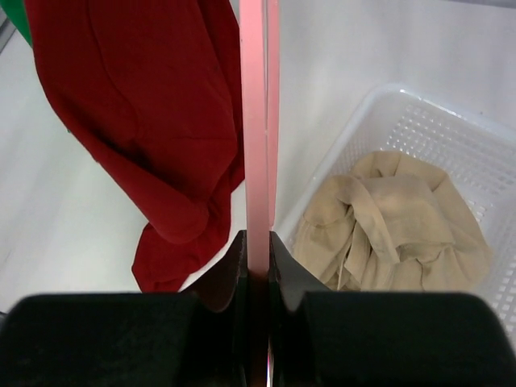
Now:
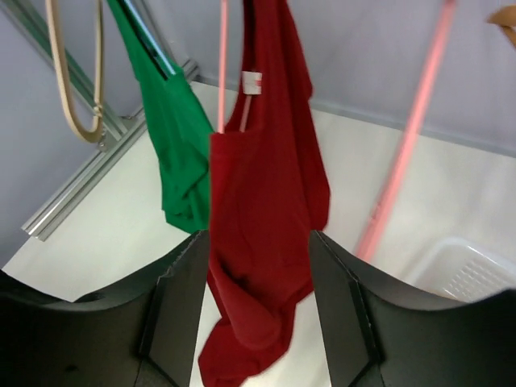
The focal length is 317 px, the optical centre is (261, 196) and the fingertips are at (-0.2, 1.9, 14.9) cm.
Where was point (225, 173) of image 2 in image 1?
out of view
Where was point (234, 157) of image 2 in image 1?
out of view
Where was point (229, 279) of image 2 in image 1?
[114, 153]
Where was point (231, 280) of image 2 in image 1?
[119, 154]
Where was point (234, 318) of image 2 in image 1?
[141, 204]
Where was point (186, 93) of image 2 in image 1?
out of view
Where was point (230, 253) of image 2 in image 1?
[96, 108]
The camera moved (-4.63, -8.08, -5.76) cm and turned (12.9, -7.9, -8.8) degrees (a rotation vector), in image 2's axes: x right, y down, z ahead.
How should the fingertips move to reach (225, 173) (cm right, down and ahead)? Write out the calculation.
Same point in image 1: out of view, so can't triangulate
Depth by eye ≈ 27.0 cm
Right of the camera = (x − centre x) × depth / focal length = (225 − 261) × 27.0 / 317 = -3.1 cm
Down from the camera = (y − centre y) × depth / focal length = (173 − 196) × 27.0 / 317 = -2.0 cm
Offset = (right, down, depth) − fingertips = (-3.1, -2.0, 27.0) − (-0.2, 1.9, 14.9) = (-2.9, -3.9, 12.1) cm
Between the fingers? no
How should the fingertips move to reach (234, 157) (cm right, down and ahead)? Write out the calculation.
Same point in image 1: out of view, so can't triangulate
Depth by eye ≈ 27.4 cm
Right of the camera = (x − centre x) × depth / focal length = (234 − 261) × 27.4 / 317 = -2.3 cm
Down from the camera = (y − centre y) × depth / focal length = (157 − 196) × 27.4 / 317 = -3.4 cm
Offset = (right, down, depth) − fingertips = (-2.3, -3.4, 27.4) − (-0.2, 1.9, 14.9) = (-2.1, -5.3, 12.5) cm
Between the fingers? no
